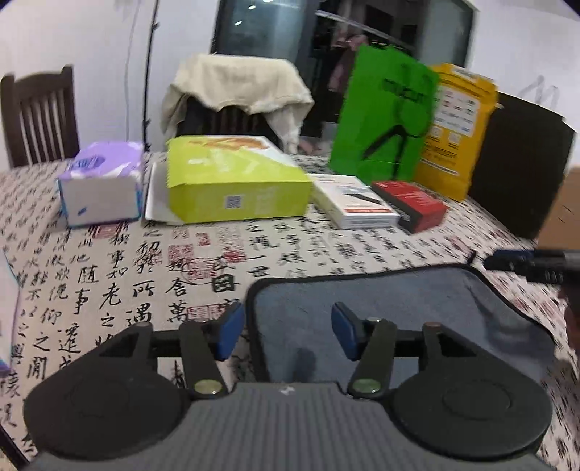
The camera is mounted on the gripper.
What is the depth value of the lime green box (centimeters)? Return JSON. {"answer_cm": 28.3}
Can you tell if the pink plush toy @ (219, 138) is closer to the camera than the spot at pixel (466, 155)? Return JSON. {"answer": null}
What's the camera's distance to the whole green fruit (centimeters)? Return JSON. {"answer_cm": null}
